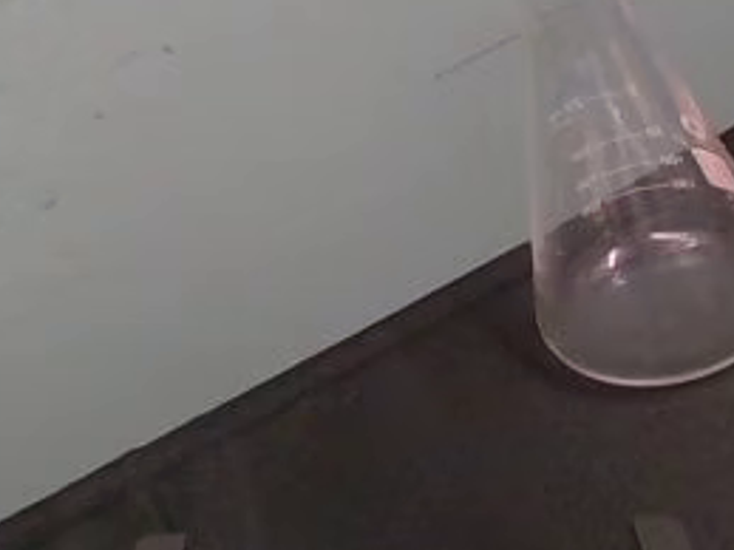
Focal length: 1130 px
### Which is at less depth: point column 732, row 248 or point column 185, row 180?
Point column 732, row 248 is nearer.

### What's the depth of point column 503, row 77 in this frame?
The depth is 64.9 centimeters.

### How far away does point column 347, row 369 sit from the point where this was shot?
That's 42.3 centimeters.

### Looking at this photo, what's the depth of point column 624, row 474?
Depth: 31.6 centimeters.

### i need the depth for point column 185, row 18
Point column 185, row 18 sits about 58.6 centimeters away.

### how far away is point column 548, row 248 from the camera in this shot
Somewhere near 34.8 centimeters.

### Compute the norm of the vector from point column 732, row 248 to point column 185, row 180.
Somewhere around 36.3 centimeters.

